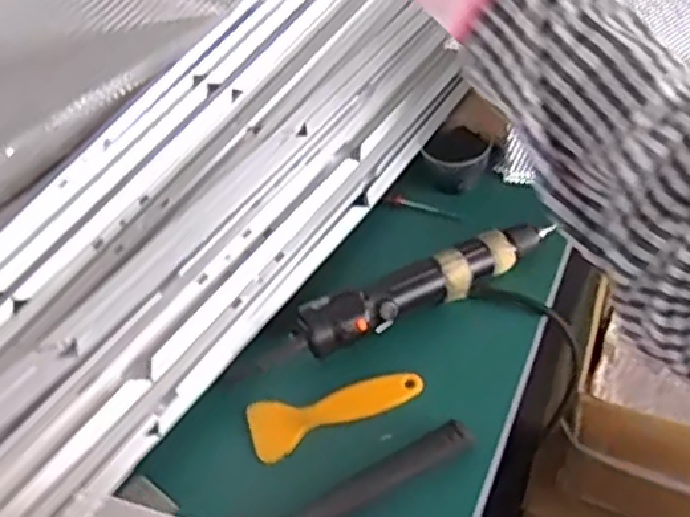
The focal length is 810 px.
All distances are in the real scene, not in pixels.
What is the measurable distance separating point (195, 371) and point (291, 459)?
96mm

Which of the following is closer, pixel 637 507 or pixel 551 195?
pixel 551 195

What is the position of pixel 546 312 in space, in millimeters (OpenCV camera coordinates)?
(163, 44, 642)

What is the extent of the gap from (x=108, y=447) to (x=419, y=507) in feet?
0.692

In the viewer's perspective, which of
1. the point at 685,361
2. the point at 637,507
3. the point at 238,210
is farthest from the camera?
the point at 637,507

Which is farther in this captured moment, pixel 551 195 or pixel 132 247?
pixel 132 247

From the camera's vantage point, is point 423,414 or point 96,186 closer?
point 423,414

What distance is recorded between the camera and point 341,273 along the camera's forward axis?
735 millimetres

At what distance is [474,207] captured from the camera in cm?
74.8

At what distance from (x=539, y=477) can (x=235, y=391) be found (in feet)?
1.180

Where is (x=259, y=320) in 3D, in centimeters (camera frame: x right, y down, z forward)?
(-6.3, 4.7, 61.3)

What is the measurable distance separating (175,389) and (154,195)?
0.562ft

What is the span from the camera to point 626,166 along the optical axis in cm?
39.8

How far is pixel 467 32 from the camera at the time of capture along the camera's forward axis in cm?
42.4

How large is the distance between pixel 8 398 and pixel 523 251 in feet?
1.305

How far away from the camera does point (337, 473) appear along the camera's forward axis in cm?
58.7

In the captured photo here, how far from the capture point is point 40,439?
0.547 metres

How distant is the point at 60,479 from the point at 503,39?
15.38 inches

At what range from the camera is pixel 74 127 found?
0.651m

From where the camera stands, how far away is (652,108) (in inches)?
15.65

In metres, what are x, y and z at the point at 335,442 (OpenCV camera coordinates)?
(-0.006, 0.137, 0.599)

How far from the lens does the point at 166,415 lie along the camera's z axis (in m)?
0.576

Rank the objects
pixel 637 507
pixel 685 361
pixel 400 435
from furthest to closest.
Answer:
1. pixel 637 507
2. pixel 400 435
3. pixel 685 361
